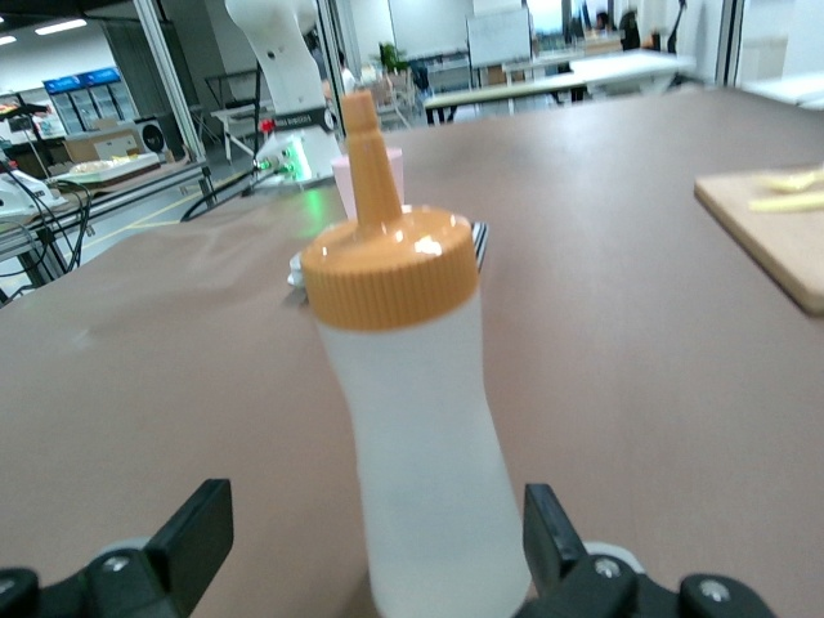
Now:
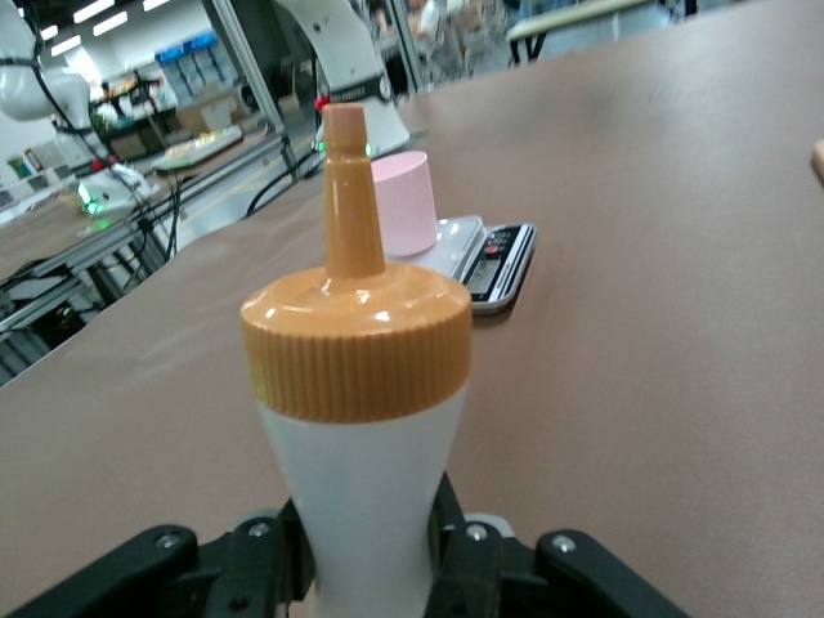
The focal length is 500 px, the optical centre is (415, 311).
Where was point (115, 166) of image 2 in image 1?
[15, 172]
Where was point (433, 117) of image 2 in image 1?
hidden
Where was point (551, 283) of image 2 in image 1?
[506, 265]
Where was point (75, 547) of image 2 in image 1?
[47, 479]
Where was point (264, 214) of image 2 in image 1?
[203, 221]
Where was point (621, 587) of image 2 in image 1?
on the gripper
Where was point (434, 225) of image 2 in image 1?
hidden
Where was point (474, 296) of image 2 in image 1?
hidden
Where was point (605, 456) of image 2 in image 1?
[577, 367]
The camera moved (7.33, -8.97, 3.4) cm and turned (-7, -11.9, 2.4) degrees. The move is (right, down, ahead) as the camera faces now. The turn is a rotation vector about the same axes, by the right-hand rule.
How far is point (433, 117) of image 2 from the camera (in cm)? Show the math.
Match in image 1: hidden, so can't triangulate
Depth ≈ 120.0 cm
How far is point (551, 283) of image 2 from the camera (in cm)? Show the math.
Match in image 1: (506, 265)
Lens distortion: small
With the camera's turn undone = (506, 265) rotated by (7, 11.9, -2.4) degrees = (619, 191)
Disparity in y = 191 - 283 = -92 px
Pixels from centre = 191 - 311 = -120 px
Depth = (focal length · move down - pixels from centre · move ahead) / disparity = (500 · (-8.97) - (-120) · 3.4) / (-92) = (-4485 - (-408)) / (-92) = -4077 / (-92) = 44.3 cm
